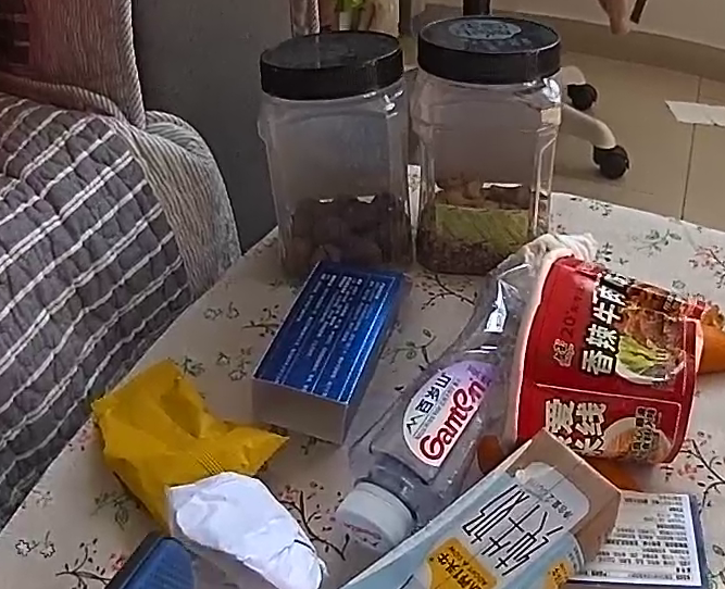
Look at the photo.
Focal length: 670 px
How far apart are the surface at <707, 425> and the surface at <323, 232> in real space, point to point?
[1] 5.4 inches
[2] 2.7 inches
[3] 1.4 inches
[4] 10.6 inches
[4]

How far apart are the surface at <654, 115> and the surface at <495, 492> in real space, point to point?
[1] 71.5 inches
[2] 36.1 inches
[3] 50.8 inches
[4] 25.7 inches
[3]

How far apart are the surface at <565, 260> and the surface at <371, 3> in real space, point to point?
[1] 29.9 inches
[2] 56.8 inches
[2]

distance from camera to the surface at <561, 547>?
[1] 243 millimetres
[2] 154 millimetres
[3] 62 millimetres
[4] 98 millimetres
[1]

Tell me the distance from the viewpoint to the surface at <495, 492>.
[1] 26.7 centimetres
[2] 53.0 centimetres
[1]

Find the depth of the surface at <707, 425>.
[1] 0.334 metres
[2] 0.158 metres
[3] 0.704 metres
[1]

